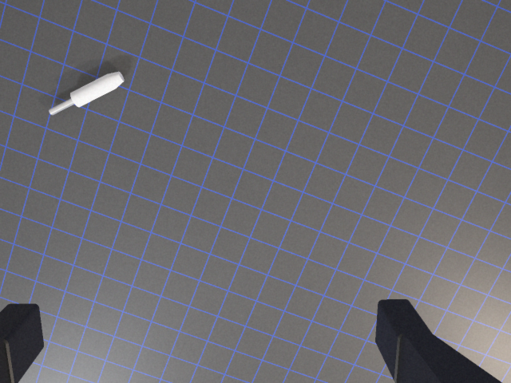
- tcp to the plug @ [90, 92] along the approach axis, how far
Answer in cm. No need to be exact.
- 16 cm.
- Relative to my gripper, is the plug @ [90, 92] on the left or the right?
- Left.
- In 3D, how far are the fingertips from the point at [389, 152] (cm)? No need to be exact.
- 20 cm.
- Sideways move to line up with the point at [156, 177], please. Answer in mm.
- 46 mm to the left.
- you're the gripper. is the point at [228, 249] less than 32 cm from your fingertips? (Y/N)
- Y.
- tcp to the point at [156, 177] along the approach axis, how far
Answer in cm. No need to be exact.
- 17 cm.
